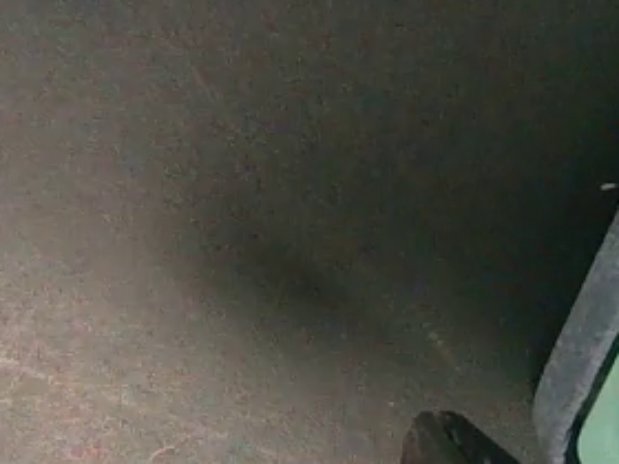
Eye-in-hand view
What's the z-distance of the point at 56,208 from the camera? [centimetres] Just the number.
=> 13.1
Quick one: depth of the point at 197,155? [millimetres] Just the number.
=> 128
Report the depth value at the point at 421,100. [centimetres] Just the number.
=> 12.5
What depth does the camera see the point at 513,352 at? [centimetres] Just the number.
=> 13.1
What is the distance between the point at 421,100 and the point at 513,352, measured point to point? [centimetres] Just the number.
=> 3.8
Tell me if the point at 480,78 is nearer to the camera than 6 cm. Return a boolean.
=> false
